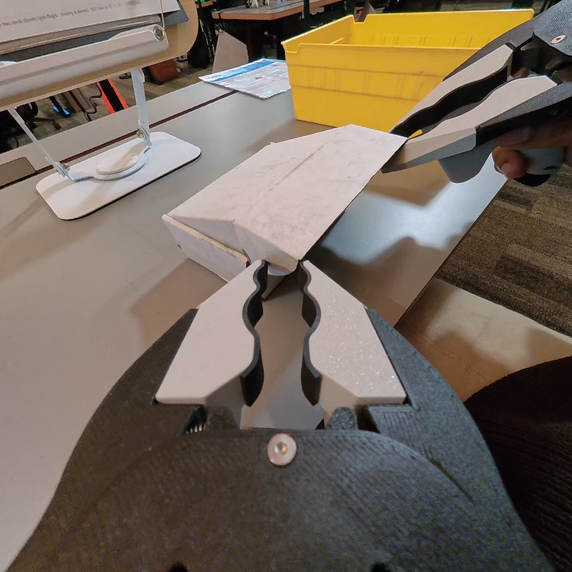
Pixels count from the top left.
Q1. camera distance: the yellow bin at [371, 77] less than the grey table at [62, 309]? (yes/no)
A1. No

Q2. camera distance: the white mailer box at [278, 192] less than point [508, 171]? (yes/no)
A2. Yes

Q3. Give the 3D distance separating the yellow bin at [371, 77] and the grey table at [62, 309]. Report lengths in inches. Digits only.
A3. 17.9

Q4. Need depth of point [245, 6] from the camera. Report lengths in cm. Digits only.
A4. 202.5

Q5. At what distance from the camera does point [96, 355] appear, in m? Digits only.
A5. 0.196

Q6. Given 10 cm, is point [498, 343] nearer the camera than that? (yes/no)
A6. No

